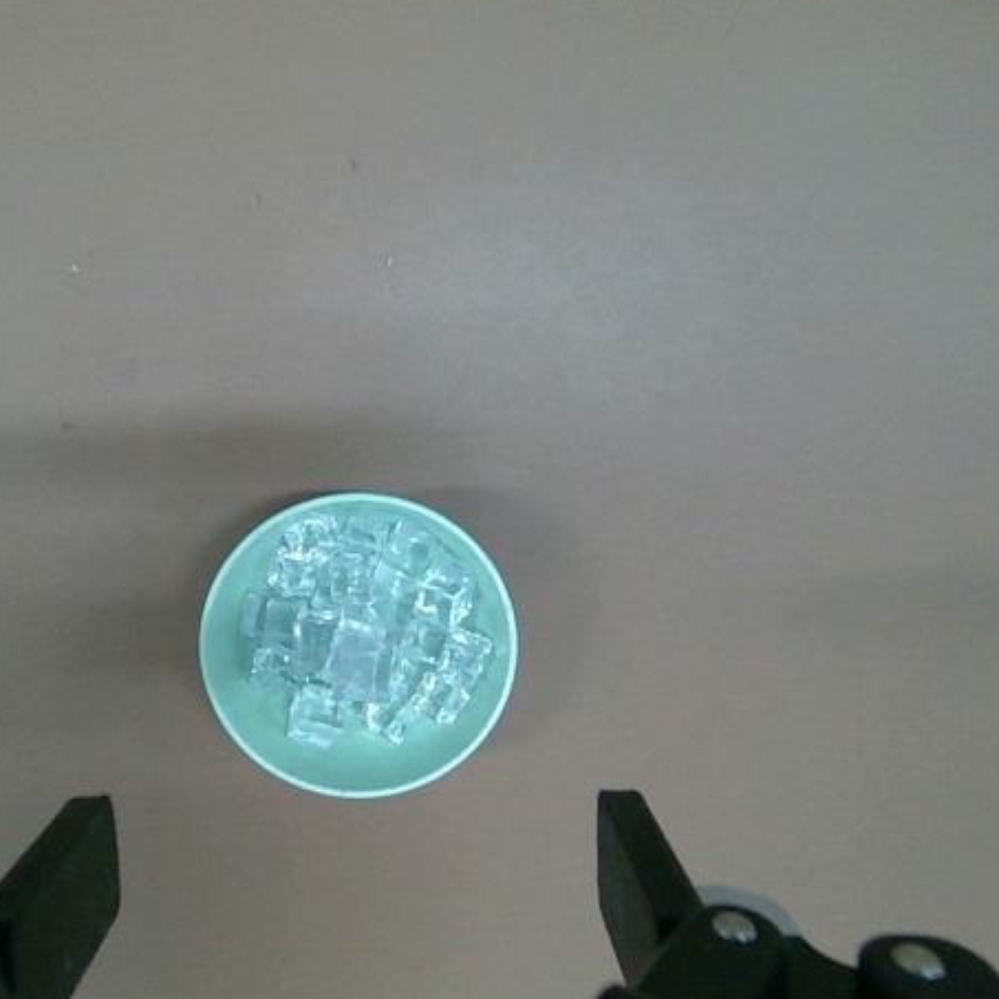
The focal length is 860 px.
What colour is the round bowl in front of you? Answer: Light mint green
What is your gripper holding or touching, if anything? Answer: Nothing
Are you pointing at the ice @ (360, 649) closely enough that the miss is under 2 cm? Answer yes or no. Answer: No
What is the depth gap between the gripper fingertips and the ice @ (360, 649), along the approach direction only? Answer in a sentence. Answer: The ice @ (360, 649) is 22.8 cm ahead.
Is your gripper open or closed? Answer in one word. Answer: Open
